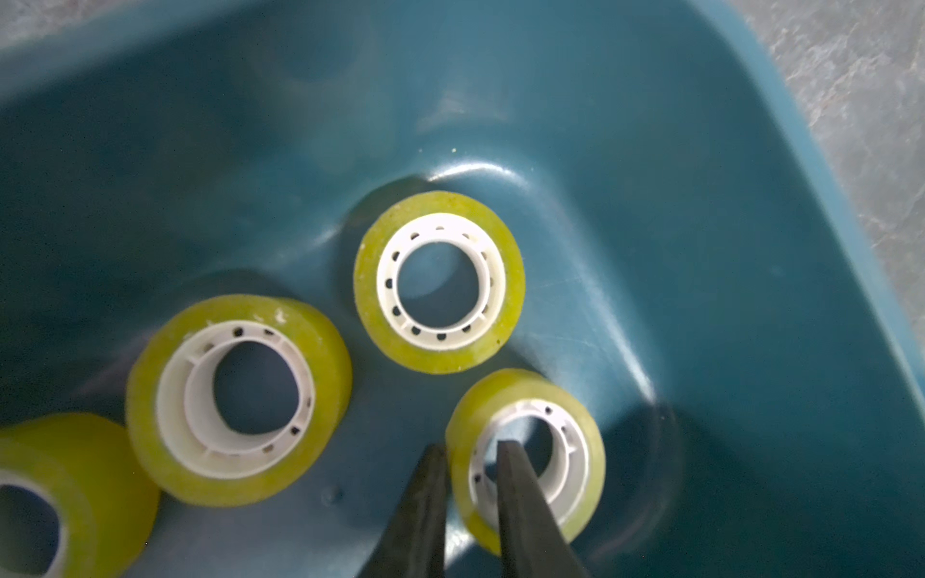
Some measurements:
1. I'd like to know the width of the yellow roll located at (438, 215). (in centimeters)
5 centimeters
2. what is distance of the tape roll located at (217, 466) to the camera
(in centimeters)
8 centimeters
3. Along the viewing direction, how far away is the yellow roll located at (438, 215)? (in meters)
0.09 meters
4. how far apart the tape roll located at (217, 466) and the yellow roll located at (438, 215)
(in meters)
0.08 meters
